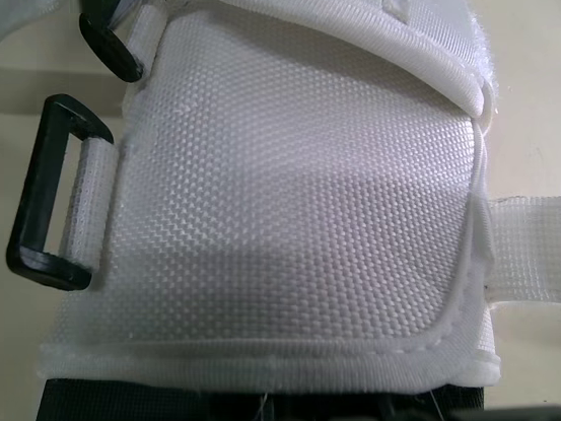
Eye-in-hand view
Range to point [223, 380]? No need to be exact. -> 75 millimetres
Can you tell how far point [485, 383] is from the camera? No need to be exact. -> 87 millimetres
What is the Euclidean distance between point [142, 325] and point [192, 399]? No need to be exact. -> 18 millimetres
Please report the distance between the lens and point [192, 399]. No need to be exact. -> 79 millimetres
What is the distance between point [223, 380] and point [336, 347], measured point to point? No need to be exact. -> 22 millimetres
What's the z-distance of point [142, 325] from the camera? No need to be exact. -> 79 millimetres
